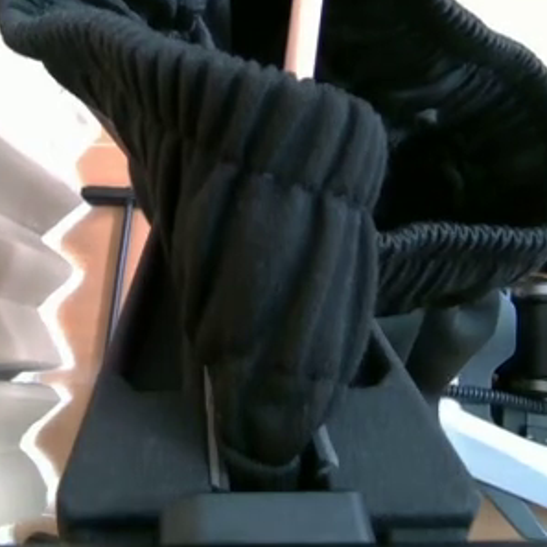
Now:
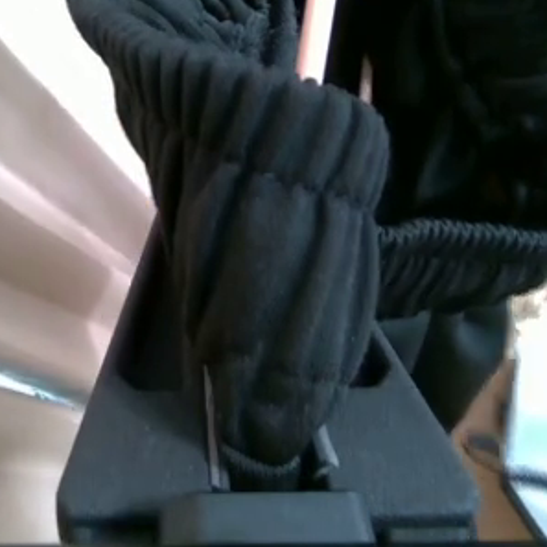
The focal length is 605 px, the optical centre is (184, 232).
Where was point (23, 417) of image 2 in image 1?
out of view
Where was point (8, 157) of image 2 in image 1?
out of view
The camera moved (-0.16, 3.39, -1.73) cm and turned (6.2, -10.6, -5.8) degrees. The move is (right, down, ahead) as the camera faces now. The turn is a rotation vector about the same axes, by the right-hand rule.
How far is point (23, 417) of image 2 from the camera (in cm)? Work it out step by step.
Same point in image 1: out of view, so can't triangulate
Depth ≈ 95.7 cm
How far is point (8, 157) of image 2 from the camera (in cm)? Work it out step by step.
Same point in image 1: out of view, so can't triangulate
Depth ≈ 94.2 cm
